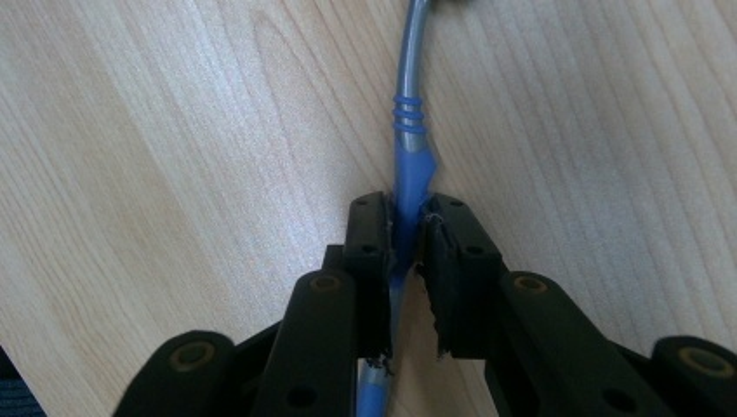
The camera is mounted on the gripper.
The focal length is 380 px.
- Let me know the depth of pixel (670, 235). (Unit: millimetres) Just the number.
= 109
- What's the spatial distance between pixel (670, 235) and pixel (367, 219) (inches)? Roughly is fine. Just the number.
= 4
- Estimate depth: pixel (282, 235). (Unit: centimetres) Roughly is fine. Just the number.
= 11
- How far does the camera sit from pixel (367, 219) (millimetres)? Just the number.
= 84
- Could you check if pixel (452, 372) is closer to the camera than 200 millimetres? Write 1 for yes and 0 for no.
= 1
